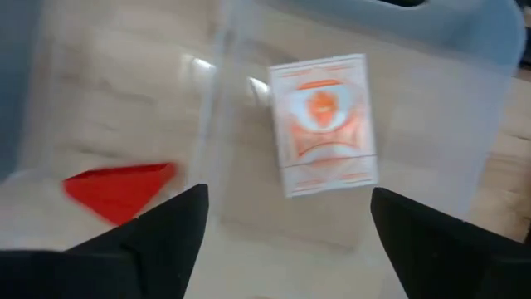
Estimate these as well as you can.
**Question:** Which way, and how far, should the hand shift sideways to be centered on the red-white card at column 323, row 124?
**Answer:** right by 1.1 inches

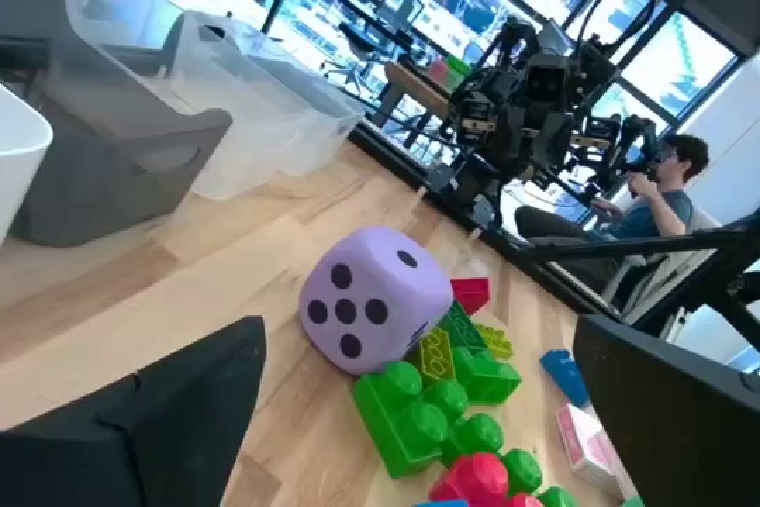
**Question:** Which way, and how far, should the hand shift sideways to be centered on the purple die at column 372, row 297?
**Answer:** left by 0.8 inches

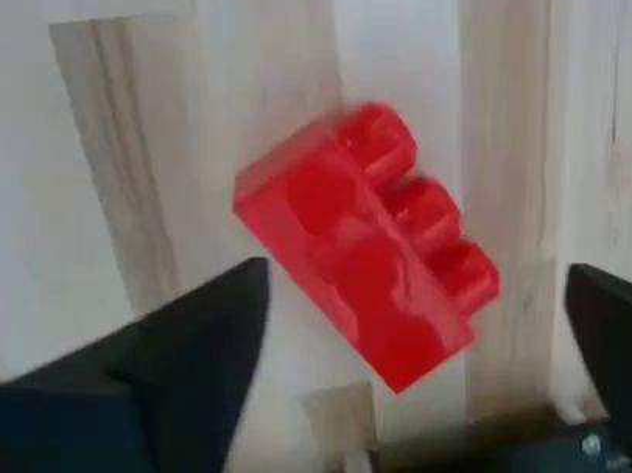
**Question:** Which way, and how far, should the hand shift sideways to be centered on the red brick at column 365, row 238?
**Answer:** left by 0.5 inches

